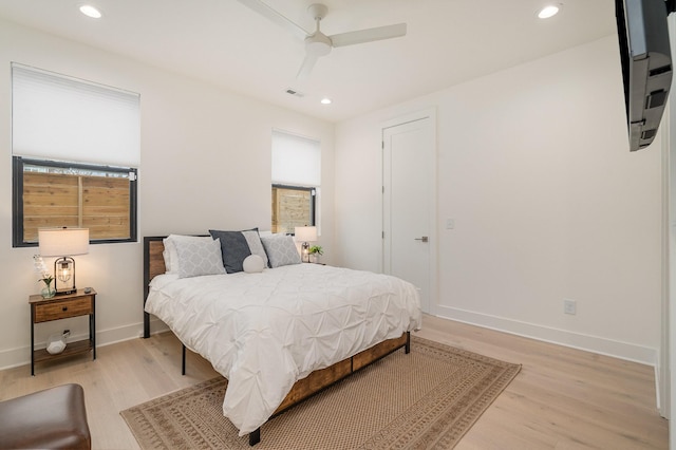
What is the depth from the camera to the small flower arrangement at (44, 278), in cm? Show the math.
Opposite edges: (38, 254), (48, 297)
Actual size across the view ≈ 37.8 cm
Size in pixels = √((48 − 38)² + (297 − 254)²) = 44 px
Focal length ≈ 320 px
Distance = focal length × actual size ÷ size in pixels = 320 × 37.8 ÷ 44 = 274.9 cm
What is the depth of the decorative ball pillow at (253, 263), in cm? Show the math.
Opposite edges: (242, 264), (264, 264)
Actual size across the view ≈ 22.2 cm
Size in pixels = 264 − 242 = 22 px
Distance = focal length × actual size ÷ size in pixels = 320 × 22.2 ÷ 22 = 322.9 cm
